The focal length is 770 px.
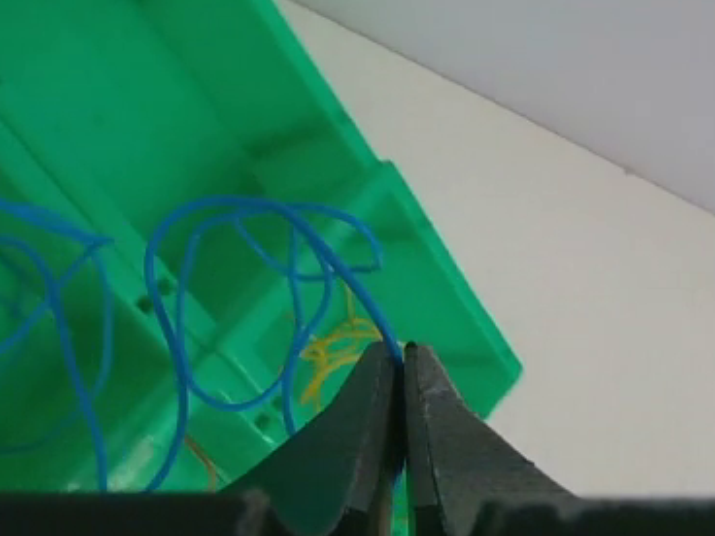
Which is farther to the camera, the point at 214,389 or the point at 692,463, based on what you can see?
the point at 692,463

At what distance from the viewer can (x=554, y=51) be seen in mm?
437

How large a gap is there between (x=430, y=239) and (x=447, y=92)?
170 mm

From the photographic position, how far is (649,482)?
60.8cm

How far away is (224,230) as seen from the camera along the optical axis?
36.4 cm

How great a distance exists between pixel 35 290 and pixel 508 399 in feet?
1.014

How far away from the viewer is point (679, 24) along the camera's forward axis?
15.37 inches

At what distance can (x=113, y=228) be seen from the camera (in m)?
0.265

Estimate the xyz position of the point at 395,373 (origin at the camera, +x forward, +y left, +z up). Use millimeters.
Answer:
(125, -6, -17)

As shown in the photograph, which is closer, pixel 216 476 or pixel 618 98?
pixel 216 476

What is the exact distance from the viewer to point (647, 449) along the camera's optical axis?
60.9 centimetres

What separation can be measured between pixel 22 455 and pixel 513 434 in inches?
12.44

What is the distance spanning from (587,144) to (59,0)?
0.389 meters

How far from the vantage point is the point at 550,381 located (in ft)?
1.749

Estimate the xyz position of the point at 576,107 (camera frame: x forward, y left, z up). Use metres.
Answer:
(0.509, -0.149, 0.109)

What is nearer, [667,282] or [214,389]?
[214,389]

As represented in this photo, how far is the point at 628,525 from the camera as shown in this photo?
32 millimetres
